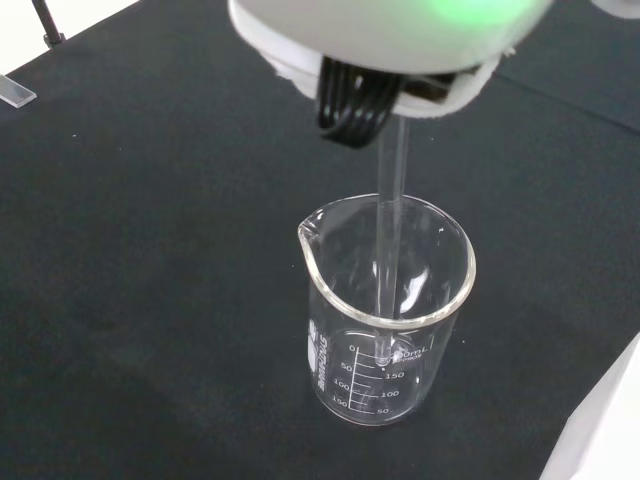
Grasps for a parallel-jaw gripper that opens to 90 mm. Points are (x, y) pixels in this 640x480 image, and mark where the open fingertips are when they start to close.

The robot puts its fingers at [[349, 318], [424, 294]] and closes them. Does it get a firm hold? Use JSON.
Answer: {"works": false, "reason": "too_narrow"}

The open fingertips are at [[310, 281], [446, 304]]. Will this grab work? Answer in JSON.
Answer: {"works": false, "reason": "too_narrow"}

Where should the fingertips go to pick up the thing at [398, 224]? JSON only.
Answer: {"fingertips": [[276, 274], [483, 311]]}

